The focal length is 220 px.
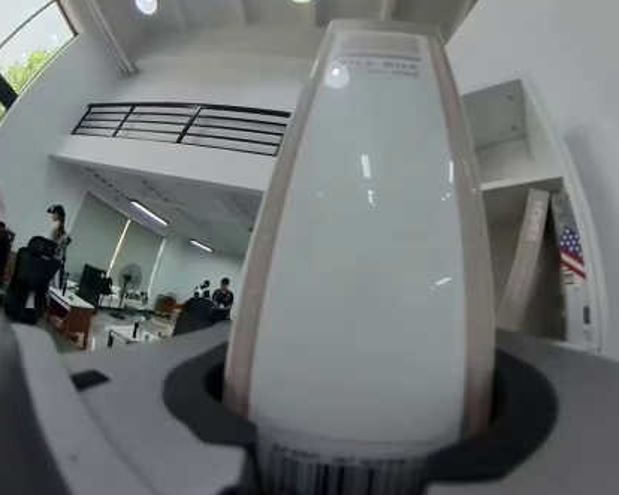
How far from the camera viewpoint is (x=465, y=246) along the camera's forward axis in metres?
0.064

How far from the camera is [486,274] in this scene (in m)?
0.060

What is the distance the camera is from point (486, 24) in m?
0.697

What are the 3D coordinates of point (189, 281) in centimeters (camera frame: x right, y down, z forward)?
(-345.5, 105.3, 645.0)

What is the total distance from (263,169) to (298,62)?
2.520m

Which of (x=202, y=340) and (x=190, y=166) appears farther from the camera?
(x=190, y=166)

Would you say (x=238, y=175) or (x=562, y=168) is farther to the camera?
(x=238, y=175)

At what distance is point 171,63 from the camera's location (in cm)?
343.2

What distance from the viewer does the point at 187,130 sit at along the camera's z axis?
301.4 centimetres

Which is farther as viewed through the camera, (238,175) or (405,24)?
(238,175)

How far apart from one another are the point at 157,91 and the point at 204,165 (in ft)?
7.879

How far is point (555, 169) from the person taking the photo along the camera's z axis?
0.250 metres

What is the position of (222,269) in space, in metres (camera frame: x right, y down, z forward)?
(-2.488, 0.673, 6.534)

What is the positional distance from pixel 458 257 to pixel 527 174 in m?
0.732

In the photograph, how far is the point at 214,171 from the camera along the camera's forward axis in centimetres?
255.8

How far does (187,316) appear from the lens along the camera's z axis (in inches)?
81.38

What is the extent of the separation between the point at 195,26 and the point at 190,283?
6515mm
